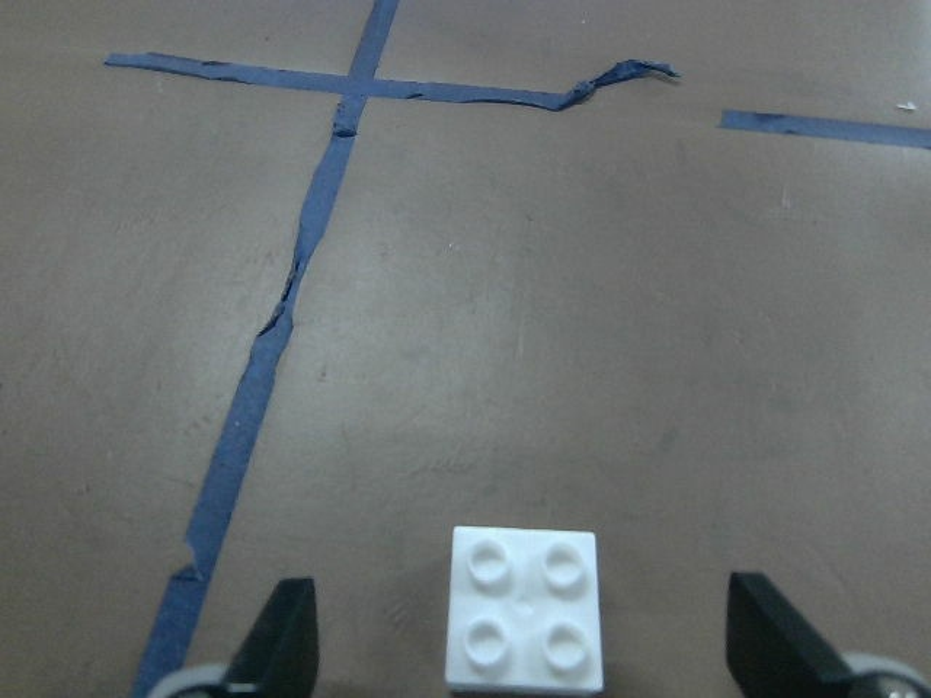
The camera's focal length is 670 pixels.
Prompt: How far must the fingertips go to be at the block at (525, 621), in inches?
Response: I'd put it at 0.7 inches.

